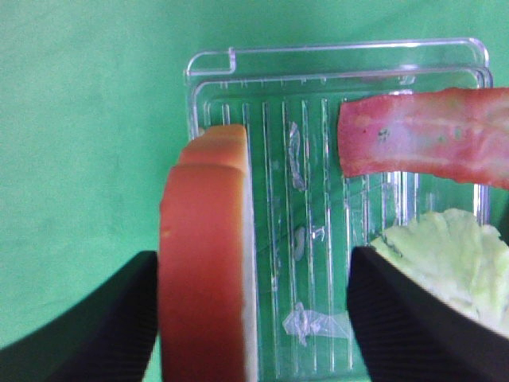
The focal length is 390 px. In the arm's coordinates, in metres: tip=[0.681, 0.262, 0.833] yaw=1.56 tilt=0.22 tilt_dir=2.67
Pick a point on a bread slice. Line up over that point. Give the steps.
Bread slice: pixel (203, 263)
Spot straight below the gripper: (231, 200)
Offset right in the picture ≈ -0.015 m
Offset up in the picture ≈ 0.017 m, ignoring height (the point only appears below the landing spot because of the viewpoint)
Picture right, in the arm's axes = (cos(yaw), sin(yaw)) = (cos(1.56), sin(1.56)) = (0.011, 1.000)
Picture up, in the arm's axes = (-sin(yaw), cos(yaw)) = (-1.000, 0.011)
Move = offset right × picture right + offset up × picture up = -0.015 × (0.011, 1.000) + 0.017 × (-1.000, 0.011) = (-0.017, -0.015) m
Target = tip + move = (0.681, 0.262) + (-0.017, -0.015) = (0.664, 0.247) m
Length of the move = √((-0.017)² + (-0.015)²) = 0.023 m
Lined up already (within 0.02 m)? 0.023 ≥ 0.02, so no
